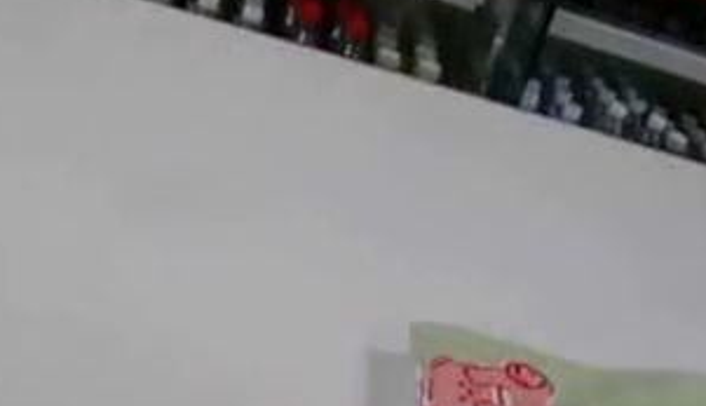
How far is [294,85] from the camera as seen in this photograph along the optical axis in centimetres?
49.2

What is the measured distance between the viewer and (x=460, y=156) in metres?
0.472

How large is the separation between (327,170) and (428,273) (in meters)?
0.088

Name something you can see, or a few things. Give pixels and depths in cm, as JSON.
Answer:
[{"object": "white table", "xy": [8, 233], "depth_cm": 30.3}]

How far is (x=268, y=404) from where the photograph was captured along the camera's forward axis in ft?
0.862

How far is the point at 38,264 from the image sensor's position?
293 millimetres

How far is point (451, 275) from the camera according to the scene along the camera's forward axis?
36.1 centimetres

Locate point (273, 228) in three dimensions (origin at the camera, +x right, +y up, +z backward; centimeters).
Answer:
(-3.4, -1.2, -35.4)

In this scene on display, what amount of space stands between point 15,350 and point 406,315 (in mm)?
147

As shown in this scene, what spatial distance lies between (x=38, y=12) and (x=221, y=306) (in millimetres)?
256

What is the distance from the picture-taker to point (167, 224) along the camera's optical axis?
335mm

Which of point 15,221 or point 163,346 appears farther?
point 15,221

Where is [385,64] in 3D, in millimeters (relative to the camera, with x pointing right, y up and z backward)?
(59, 225, -1304)

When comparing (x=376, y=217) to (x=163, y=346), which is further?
(x=376, y=217)

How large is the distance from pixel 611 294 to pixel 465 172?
0.379 feet

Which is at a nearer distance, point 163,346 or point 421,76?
point 163,346

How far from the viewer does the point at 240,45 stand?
51.8 cm

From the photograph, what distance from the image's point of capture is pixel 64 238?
309 mm
